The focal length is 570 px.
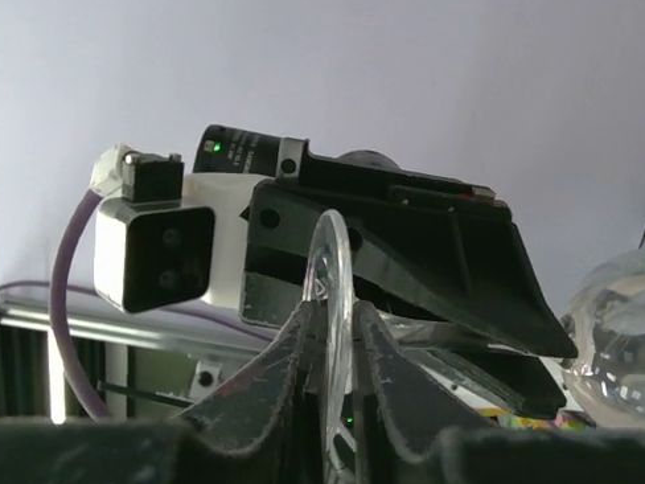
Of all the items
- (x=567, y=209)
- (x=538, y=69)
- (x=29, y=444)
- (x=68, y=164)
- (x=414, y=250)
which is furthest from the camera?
(x=68, y=164)

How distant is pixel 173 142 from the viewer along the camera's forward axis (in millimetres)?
773

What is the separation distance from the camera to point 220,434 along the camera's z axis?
2.64 inches

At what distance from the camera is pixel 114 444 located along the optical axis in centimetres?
3.4

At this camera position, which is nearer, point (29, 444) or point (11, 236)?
point (29, 444)

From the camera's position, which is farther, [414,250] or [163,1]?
[163,1]

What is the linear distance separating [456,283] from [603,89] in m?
0.618

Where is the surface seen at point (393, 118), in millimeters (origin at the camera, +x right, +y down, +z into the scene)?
(92, -159, 728)

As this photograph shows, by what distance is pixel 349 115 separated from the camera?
2.402 feet

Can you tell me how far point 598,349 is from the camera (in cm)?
16.9

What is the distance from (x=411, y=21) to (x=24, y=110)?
0.524m

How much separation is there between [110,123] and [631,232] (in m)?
0.717

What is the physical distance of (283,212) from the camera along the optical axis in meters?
0.211

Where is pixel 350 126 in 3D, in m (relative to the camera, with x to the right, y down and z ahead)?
(0.038, -0.150, 0.737)

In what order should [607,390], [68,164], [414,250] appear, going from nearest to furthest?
1. [607,390]
2. [414,250]
3. [68,164]

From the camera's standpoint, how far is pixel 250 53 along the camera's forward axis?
0.715m

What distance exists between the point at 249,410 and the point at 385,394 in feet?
0.065

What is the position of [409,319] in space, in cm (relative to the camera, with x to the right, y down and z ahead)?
(3.0, 2.6, 19.4)

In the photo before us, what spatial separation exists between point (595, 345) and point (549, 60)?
0.601 metres

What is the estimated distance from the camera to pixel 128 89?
751 millimetres

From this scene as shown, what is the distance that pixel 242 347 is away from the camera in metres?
0.856

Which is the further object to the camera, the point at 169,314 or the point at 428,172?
the point at 169,314

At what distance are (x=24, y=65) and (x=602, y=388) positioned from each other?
0.799 metres
